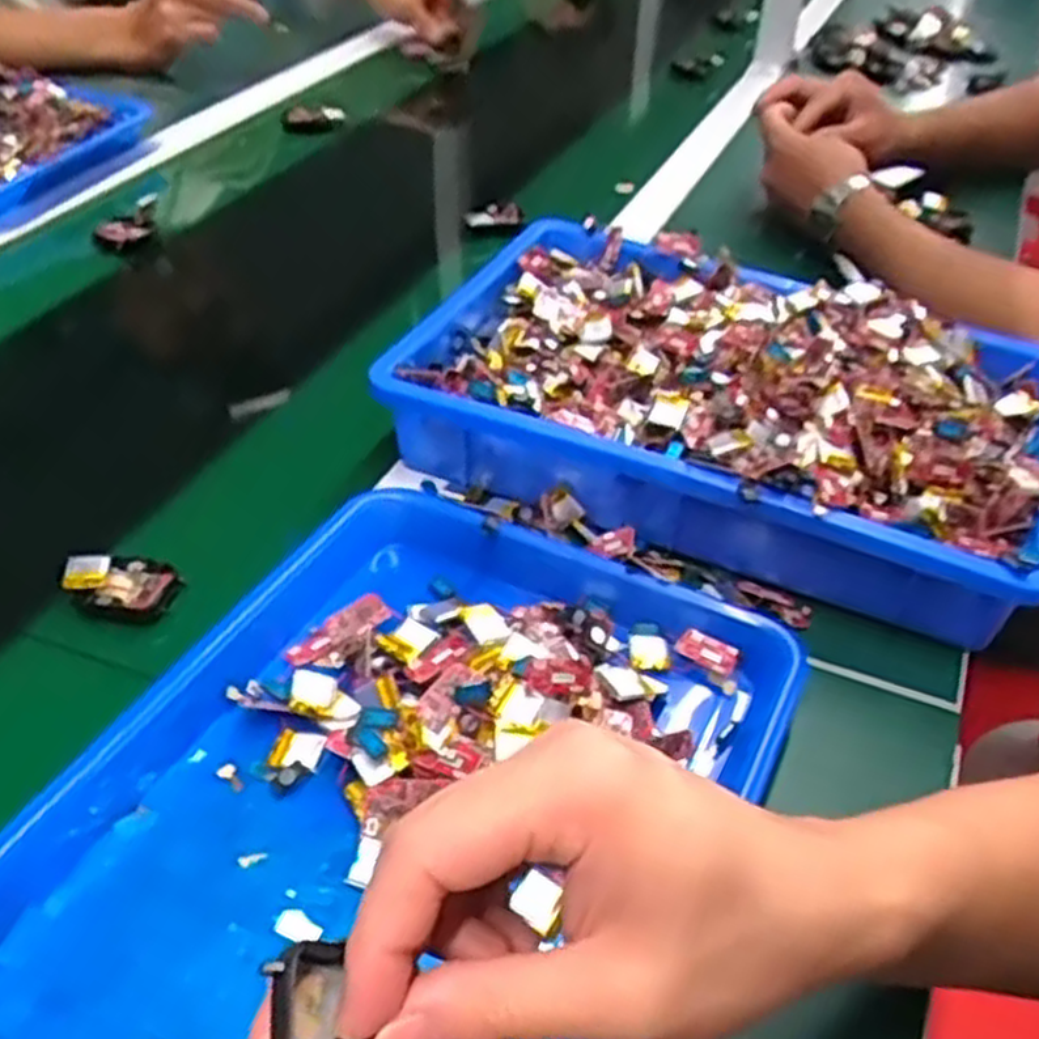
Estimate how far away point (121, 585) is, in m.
0.492
